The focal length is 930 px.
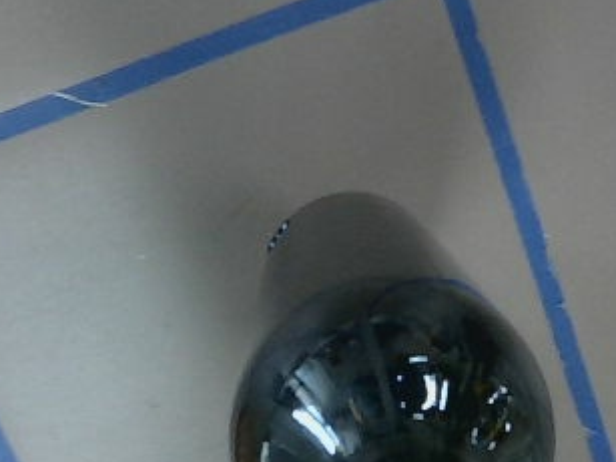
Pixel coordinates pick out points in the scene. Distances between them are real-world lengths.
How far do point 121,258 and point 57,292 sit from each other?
0.028 m

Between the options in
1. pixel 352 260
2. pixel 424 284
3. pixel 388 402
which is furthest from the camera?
pixel 352 260

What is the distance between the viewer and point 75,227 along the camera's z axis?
0.358m

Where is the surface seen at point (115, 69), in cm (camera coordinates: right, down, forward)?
(-7.0, -5.9, 34.8)

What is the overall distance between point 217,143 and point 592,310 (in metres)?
0.167

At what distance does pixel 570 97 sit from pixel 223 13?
0.137 m

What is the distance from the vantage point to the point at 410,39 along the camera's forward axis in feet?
1.162

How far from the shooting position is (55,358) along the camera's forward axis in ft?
1.203

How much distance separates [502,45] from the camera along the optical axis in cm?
35.7

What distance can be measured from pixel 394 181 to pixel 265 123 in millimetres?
54

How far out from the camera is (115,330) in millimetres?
366

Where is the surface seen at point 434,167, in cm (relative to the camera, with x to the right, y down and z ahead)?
(5.0, -2.5, 36.4)

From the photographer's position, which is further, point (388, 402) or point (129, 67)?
point (129, 67)

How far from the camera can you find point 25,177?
1.158 ft

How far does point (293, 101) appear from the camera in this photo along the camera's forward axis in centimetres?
35.5

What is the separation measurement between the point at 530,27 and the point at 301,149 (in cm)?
9.9

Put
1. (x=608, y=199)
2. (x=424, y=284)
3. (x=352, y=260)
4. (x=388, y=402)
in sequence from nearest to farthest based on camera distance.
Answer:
(x=388, y=402)
(x=424, y=284)
(x=352, y=260)
(x=608, y=199)

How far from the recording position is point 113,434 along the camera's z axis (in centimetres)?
37.4

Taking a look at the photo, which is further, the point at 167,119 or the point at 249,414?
the point at 167,119

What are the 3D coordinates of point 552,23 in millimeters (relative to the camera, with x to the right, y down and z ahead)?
(94, -79, 357)

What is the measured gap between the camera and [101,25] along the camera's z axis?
34.5 cm

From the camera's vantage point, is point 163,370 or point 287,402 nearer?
point 287,402

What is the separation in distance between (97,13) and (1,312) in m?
0.118
